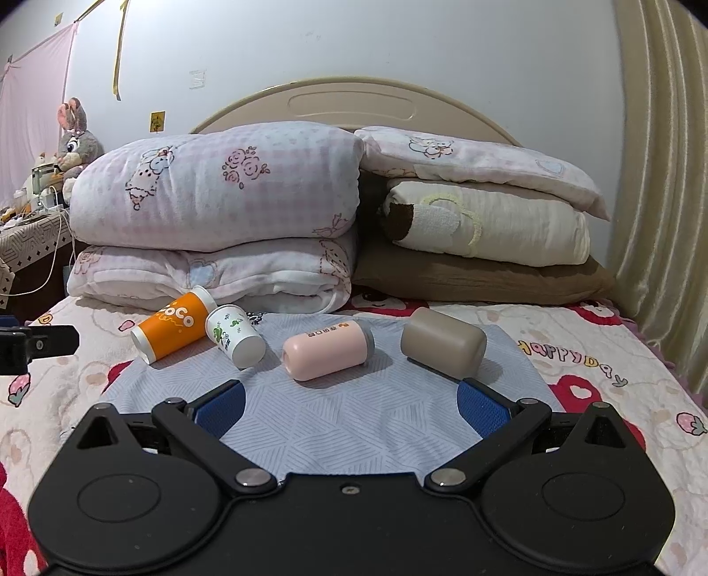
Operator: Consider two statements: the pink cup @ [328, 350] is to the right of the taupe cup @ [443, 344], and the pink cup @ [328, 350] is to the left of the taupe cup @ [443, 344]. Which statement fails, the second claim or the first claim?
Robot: The first claim.
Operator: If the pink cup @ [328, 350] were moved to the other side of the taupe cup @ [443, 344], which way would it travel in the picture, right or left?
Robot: Right.
